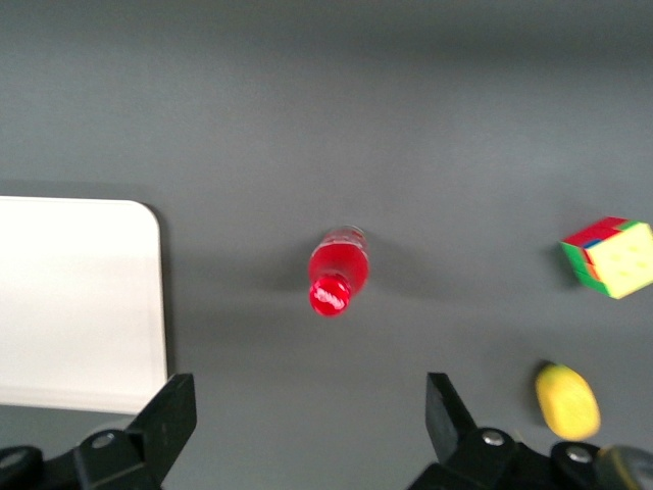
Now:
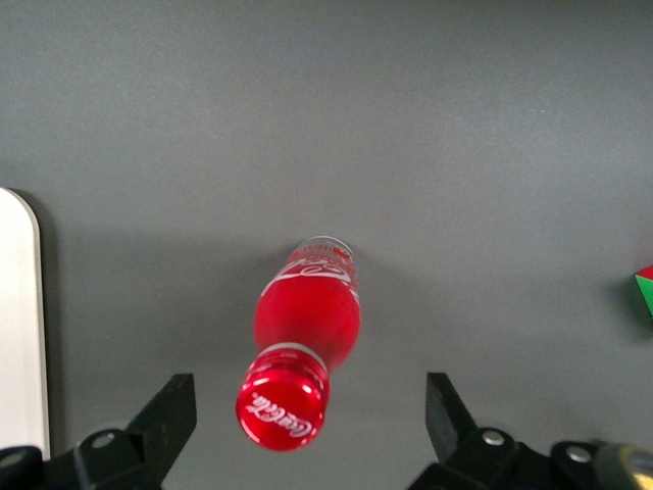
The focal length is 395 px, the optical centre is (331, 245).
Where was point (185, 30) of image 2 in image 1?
[250, 94]
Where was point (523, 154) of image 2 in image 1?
[477, 163]
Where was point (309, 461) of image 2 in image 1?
[341, 380]
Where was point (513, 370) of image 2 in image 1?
[480, 311]
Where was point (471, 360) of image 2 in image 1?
[450, 305]
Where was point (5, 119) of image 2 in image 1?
[137, 158]
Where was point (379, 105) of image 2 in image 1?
[378, 136]
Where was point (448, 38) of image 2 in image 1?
[422, 89]
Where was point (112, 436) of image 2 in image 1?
on the gripper
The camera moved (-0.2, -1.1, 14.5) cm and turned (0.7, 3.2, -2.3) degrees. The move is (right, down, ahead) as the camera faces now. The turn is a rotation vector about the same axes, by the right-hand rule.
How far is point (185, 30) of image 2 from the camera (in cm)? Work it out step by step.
Match in image 1: (250, 94)
Lens distortion: small
Corrected for the turn = (250, 94) rotated by (-0.7, -3.2, 2.3) degrees = (233, 94)
Shift in y = 94 - 30 = 64 px
Pixels from centre = 94 - 245 = -151 px
Depth = (focal length * move down - pixels from centre * move ahead) / shift = (395 * (-1.1) - (-151) * 14.5) / 64 = (-434.5 - (-2189.5)) / 64 = 1755 / 64 = 27.4 cm
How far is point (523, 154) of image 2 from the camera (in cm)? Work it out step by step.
Match in image 1: (477, 163)
Lens distortion: small
Corrected for the turn = (477, 163) rotated by (-0.7, -3.2, 2.3) degrees = (455, 175)
Shift in x = 455 - 523 = -68 px
Pixels from centre = 455 - 331 = 124 px
Depth = (focal length * move right - pixels from centre * move ahead) / shift = (395 * (-0.2) - 124 * 14.5) / (-68) = (-79 - 1798) / (-68) = -1877 / (-68) = 27.6 cm
